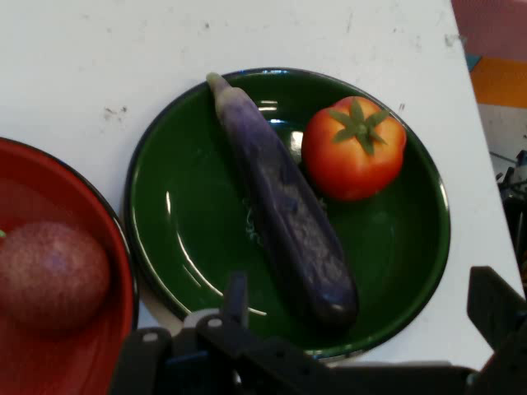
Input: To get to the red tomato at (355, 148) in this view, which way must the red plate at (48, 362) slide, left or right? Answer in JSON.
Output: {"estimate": "right"}
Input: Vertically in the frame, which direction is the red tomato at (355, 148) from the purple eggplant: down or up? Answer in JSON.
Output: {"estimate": "up"}
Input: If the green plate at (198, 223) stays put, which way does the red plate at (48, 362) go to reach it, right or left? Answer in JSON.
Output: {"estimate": "right"}
